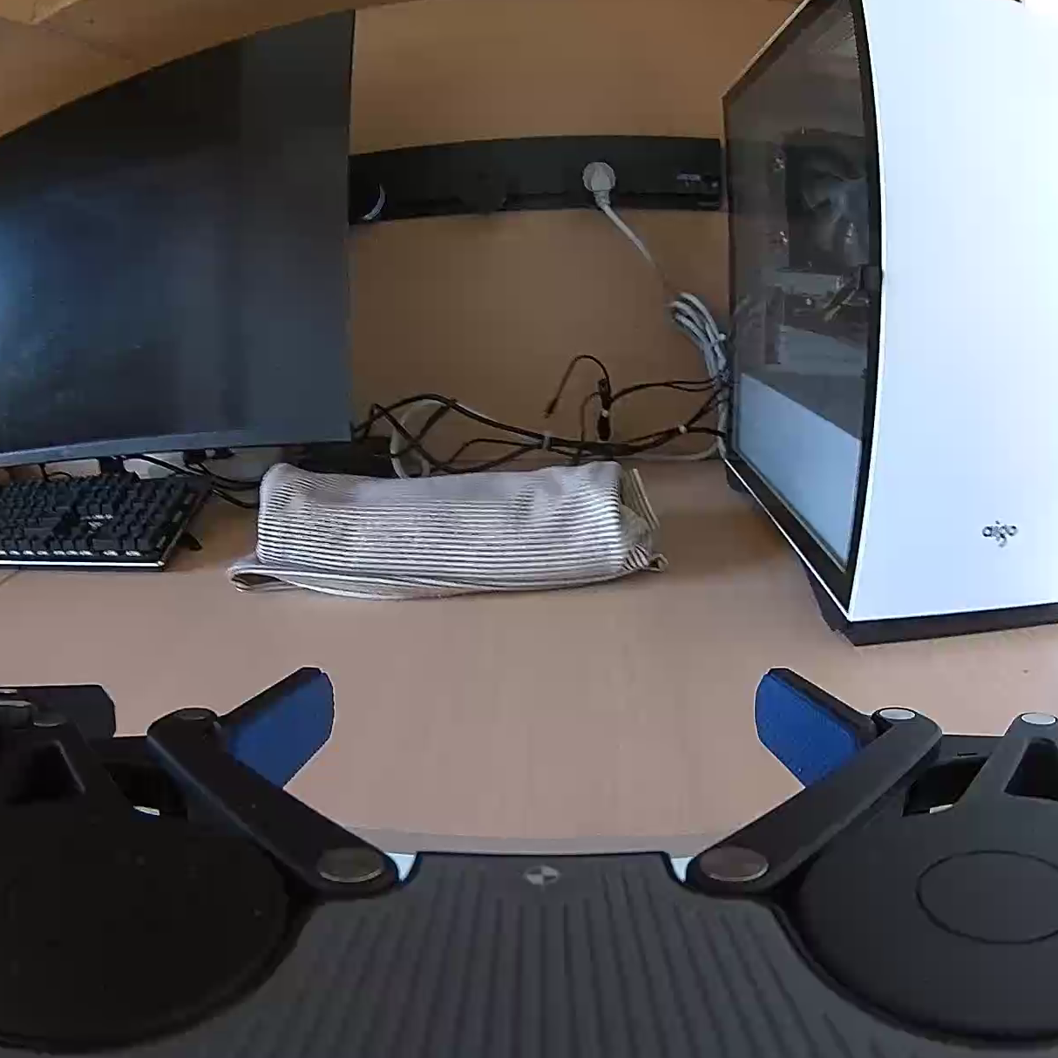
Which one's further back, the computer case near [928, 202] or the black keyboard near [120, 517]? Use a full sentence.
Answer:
Of the computer case near [928, 202] and the black keyboard near [120, 517], the more distant from the viewpoint is the black keyboard.
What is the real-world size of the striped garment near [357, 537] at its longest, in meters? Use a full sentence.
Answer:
In real life, the striped garment near [357, 537] is about 0.294 meters long.
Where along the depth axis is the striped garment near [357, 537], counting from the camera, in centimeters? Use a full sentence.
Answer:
The striped garment near [357, 537] lies at roughly 44.9 centimeters from the camera.
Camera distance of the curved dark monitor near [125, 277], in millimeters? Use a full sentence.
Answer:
Seen from the camera, the curved dark monitor near [125, 277] lies at a depth of 497 millimeters.
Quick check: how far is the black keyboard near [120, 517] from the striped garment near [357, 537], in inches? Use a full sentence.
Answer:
The black keyboard near [120, 517] and the striped garment near [357, 537] sit about 10.8 inches from each other.
